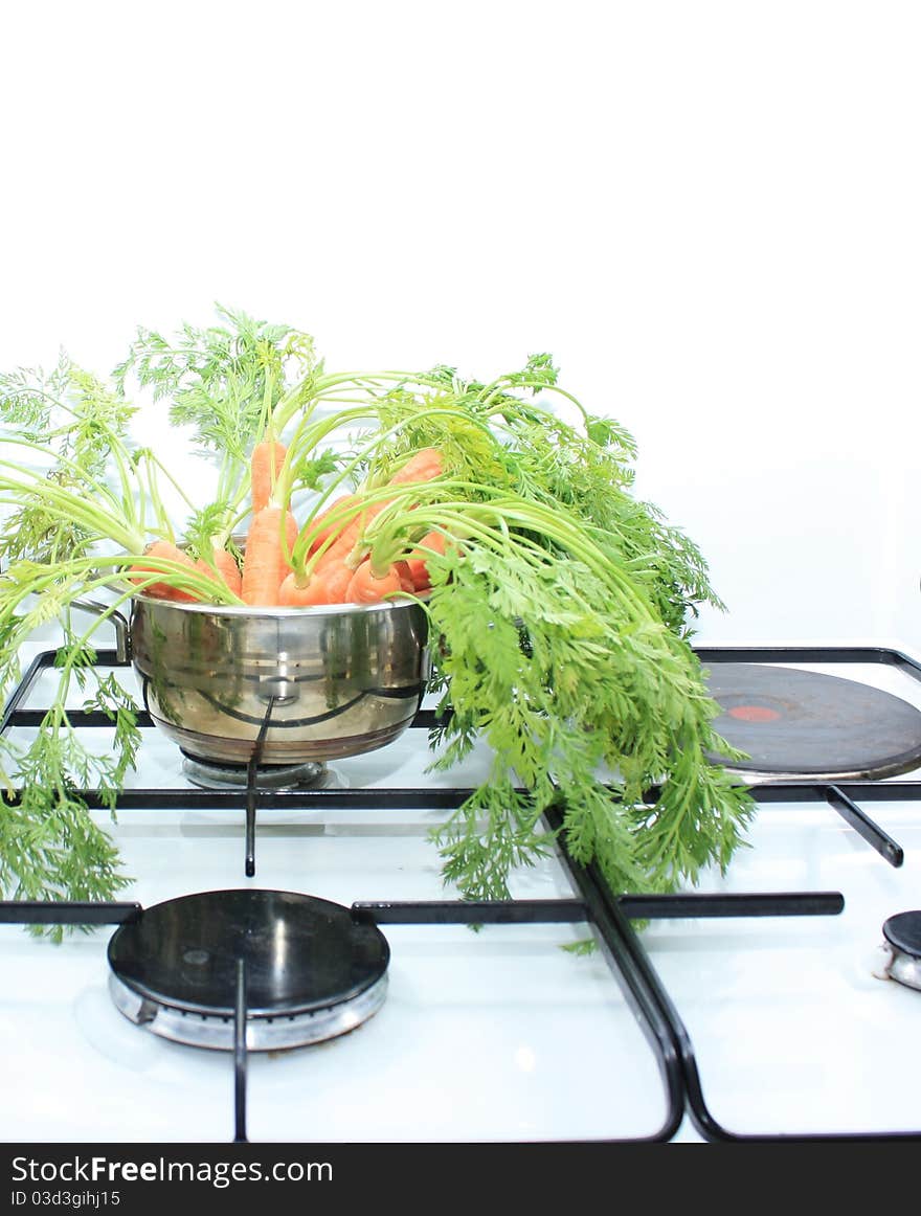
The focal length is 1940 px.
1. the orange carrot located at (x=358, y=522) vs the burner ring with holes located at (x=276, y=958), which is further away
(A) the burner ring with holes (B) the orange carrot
B
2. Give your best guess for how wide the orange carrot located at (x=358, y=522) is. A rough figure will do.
0.02 m
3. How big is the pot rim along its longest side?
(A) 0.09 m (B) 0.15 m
B
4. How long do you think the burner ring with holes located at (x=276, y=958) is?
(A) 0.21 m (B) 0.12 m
B
